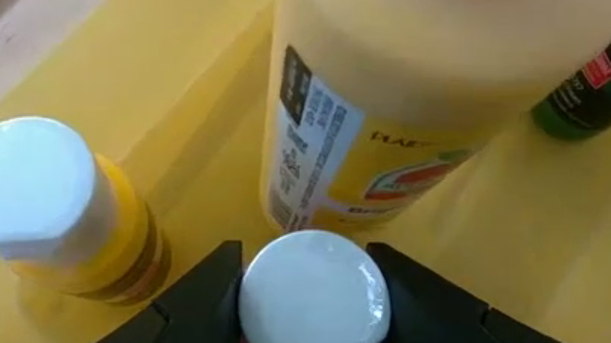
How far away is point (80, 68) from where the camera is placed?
0.20 meters

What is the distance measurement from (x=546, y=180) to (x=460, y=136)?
15.3cm

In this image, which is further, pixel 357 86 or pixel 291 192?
pixel 291 192

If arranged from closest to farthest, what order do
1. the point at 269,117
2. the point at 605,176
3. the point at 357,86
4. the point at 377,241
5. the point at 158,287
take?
the point at 357,86 → the point at 269,117 → the point at 158,287 → the point at 377,241 → the point at 605,176

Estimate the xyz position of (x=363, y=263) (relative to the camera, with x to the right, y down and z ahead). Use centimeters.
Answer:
(1.0, 1.6, 8.8)

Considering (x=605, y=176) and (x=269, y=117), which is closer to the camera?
(x=269, y=117)

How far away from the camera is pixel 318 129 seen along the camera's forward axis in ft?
0.28

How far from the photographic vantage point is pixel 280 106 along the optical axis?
3.77 inches

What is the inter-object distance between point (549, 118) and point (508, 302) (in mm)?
77

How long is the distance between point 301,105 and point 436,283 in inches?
1.48

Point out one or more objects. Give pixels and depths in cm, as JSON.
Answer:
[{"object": "small yellow bottle", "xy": [43, 207], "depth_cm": 8.2}, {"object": "large yellow bottle", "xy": [437, 62], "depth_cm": 6.0}]

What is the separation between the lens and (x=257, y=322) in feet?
0.27

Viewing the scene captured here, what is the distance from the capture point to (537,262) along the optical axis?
19.8 centimetres

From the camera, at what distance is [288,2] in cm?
7.2

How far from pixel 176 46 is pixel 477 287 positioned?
0.16 metres

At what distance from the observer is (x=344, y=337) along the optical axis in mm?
83

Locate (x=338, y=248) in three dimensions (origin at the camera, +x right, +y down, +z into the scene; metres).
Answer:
(0.006, 0.014, 0.088)

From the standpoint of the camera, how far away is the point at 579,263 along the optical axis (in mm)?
200
